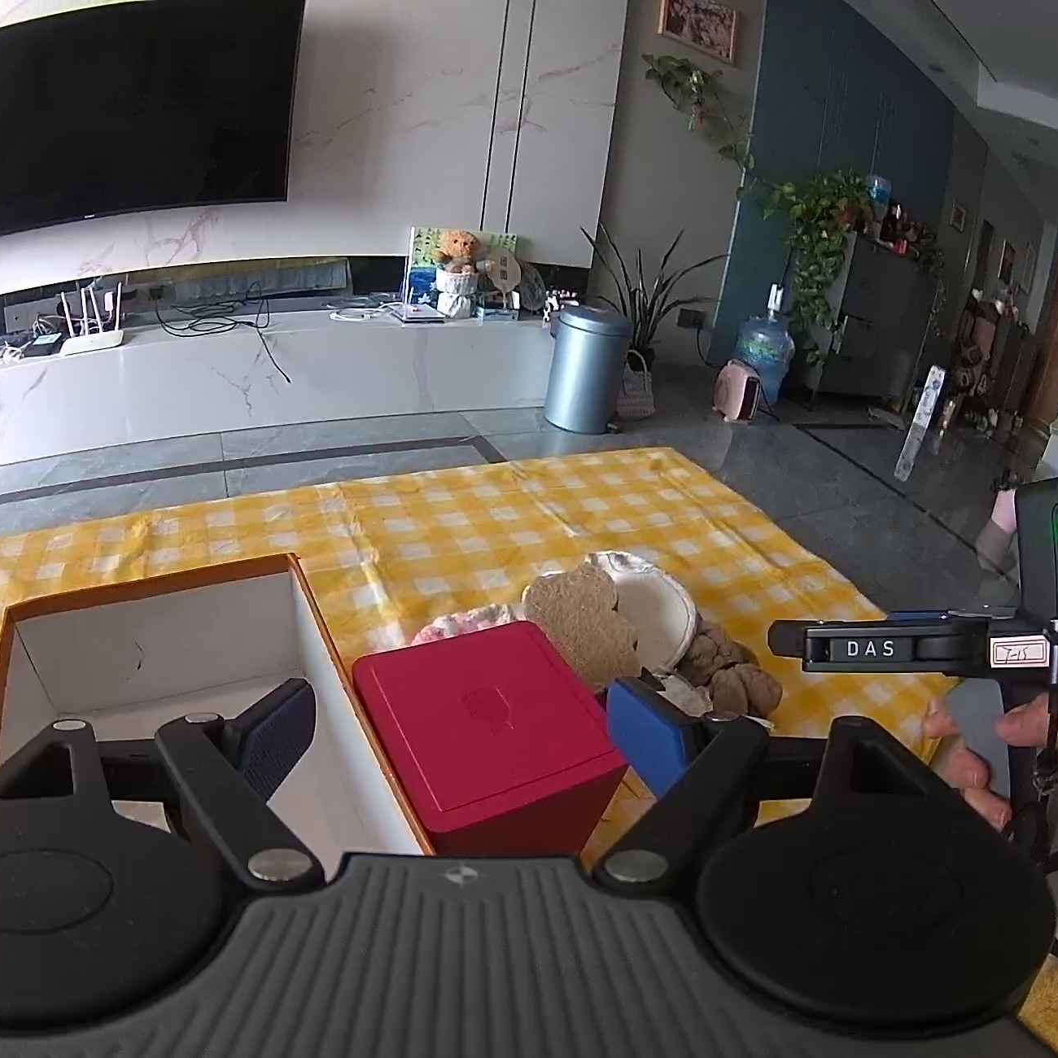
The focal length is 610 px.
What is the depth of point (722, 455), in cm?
200.9
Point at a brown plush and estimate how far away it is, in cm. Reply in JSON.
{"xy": [727, 668], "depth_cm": 46.1}
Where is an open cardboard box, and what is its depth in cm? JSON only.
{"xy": [149, 644], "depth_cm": 38.5}
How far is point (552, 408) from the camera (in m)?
2.02
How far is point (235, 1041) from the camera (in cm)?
3.6
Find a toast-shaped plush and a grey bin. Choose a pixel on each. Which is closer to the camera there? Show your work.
Toast-shaped plush: at (580, 623), depth ≈ 46.1 cm
Grey bin: at (586, 371), depth ≈ 188.7 cm
Compare the depths: 46.1 < 188.7
Closer: toast-shaped plush
